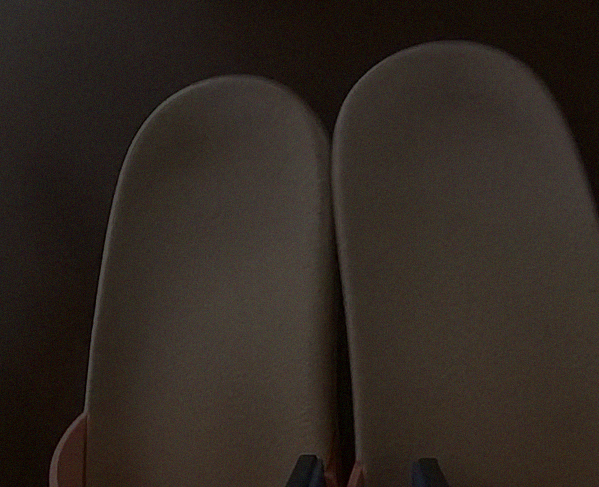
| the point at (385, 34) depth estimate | 0.212m |
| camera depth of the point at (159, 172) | 0.168m |
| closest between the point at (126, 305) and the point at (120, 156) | the point at (126, 305) |
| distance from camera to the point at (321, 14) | 0.218m |
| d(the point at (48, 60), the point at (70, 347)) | 0.125m |
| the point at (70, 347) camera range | 0.228m |
